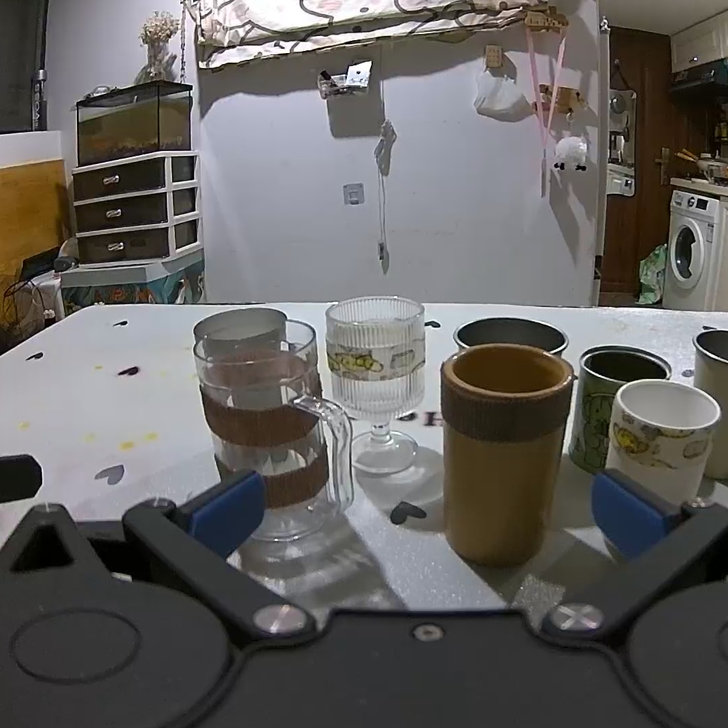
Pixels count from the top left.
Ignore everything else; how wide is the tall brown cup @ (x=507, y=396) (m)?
0.063 metres
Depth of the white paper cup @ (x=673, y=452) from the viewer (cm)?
23.9 centimetres
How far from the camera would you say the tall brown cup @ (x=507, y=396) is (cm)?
23.9 centimetres
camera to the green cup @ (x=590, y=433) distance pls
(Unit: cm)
36.1 centimetres
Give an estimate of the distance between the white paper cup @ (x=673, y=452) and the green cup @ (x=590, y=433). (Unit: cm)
12.3 centimetres
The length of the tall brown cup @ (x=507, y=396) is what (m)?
0.132 metres
